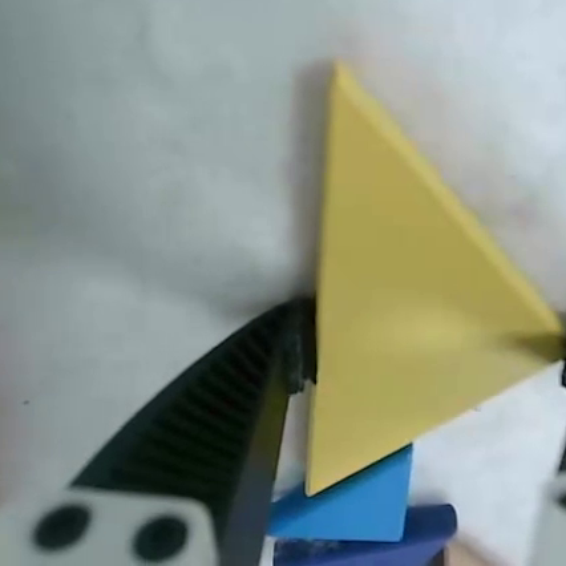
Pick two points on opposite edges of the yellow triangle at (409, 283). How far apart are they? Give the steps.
Physical span ≈ 4.3 cm
Endpoints: (315, 279), (534, 290)
Span in the image = √((534 − 315)² + (290 − 279)²) = 219 px
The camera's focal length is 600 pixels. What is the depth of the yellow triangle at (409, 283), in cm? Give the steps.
Depth = focal length × physical span ÷ span in the image = 600 × 4.3 ÷ 219 = 11.8 cm
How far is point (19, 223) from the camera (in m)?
0.110
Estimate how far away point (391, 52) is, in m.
0.095
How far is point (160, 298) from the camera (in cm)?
11.8
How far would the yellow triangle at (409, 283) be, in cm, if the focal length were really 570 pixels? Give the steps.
Depth = focal length × physical span ÷ span in the image = 570 × 4.3 ÷ 219 = 11.2 cm
